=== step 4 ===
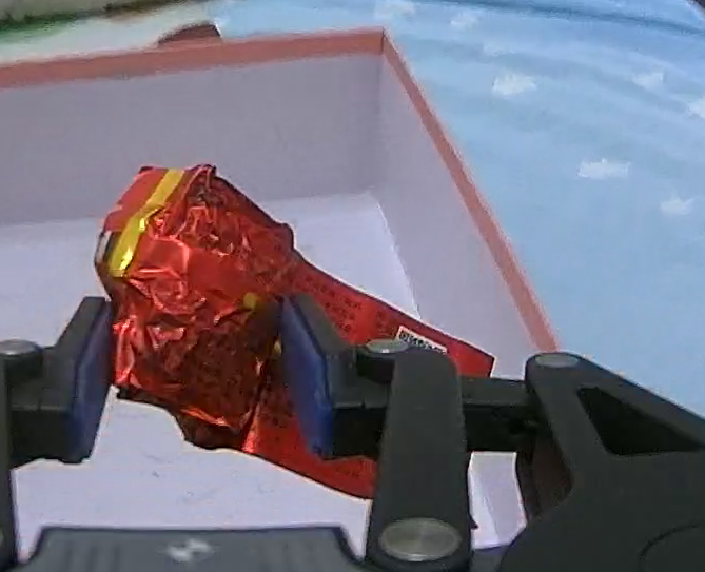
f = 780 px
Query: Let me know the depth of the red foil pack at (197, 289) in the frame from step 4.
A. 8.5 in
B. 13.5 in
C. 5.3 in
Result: C
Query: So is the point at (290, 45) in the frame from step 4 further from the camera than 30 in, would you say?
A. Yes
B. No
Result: B
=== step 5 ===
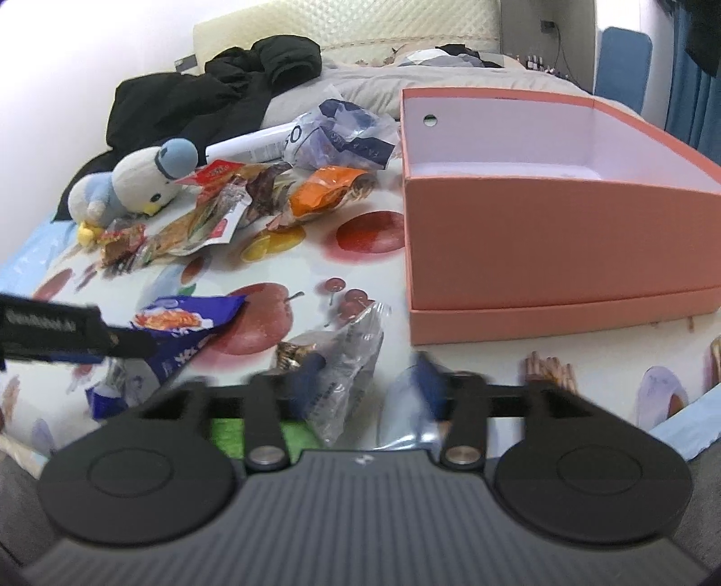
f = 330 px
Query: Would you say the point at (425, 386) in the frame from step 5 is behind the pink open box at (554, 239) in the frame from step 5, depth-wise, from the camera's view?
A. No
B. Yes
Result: A
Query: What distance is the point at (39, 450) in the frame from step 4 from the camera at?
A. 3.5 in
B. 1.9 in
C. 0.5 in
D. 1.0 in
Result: A
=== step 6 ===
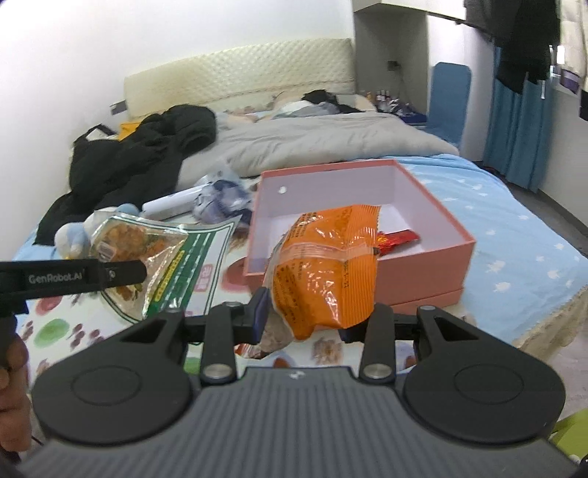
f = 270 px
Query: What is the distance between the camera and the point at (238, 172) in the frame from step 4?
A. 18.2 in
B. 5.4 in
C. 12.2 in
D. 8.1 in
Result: A
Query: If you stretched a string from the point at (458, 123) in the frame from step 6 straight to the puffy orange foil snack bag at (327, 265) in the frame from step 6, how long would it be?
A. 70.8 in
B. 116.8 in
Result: A
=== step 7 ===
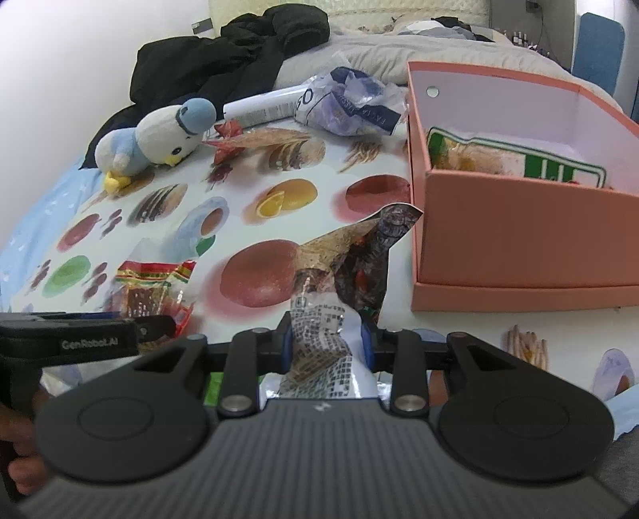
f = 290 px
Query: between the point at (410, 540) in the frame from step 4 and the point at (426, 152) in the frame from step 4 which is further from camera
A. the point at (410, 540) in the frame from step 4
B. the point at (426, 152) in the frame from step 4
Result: B
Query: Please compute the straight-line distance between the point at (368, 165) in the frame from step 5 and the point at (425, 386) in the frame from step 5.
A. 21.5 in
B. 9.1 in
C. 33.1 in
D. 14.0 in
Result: D
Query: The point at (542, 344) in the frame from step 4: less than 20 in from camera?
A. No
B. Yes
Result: B
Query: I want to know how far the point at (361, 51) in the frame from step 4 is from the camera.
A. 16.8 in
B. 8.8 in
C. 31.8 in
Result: A
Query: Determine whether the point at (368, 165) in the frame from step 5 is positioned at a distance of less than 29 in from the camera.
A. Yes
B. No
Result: A
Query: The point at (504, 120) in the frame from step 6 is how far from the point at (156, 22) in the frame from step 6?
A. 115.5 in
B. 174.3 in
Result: A
